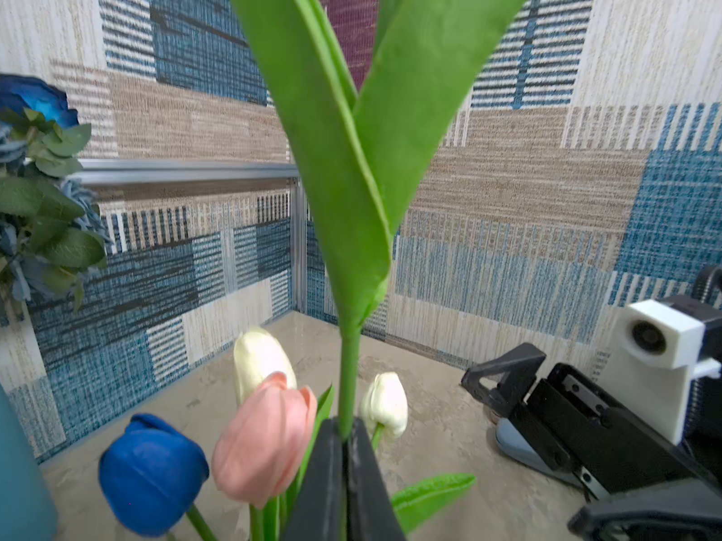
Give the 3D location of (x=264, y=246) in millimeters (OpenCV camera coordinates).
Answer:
(-255, -59, 777)

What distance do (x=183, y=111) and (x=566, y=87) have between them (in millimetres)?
667

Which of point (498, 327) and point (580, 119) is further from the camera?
point (498, 327)

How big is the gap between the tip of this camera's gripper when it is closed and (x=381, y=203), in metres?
0.069

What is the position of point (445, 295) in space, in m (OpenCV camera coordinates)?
(0.196, 0.055, 0.730)

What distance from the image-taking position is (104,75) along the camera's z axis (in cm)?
40.3

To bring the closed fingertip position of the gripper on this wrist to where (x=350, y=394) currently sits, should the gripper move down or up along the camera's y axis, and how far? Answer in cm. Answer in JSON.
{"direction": "up", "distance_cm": 1.7}

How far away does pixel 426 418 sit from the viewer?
1.806ft

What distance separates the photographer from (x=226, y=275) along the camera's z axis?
686mm

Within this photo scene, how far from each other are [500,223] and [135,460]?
655 millimetres

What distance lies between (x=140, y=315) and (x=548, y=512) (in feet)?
2.269

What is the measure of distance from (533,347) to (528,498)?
0.284 m

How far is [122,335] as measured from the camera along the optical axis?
506 millimetres

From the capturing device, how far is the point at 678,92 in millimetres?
478

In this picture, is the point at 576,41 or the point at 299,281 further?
the point at 299,281

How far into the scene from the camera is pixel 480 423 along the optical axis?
1.806ft

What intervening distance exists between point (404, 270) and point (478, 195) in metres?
0.234

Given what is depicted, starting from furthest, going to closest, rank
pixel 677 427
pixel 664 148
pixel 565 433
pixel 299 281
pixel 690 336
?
pixel 299 281, pixel 664 148, pixel 565 433, pixel 677 427, pixel 690 336

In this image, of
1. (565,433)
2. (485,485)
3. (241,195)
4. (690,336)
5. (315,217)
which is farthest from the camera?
(241,195)

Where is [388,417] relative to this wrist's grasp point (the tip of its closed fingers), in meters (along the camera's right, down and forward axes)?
(0.026, 0.049, 0.123)

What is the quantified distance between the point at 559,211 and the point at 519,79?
0.772ft

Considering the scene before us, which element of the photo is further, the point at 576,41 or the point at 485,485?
the point at 576,41

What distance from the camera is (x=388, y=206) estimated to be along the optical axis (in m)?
0.069

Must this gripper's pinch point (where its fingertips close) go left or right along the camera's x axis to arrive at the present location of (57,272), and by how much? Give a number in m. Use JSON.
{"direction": "left", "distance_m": 0.289}

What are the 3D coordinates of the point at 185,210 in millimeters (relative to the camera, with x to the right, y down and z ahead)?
(-343, -109, 566)

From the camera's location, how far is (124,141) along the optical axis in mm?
446

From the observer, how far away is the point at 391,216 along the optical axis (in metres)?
0.070
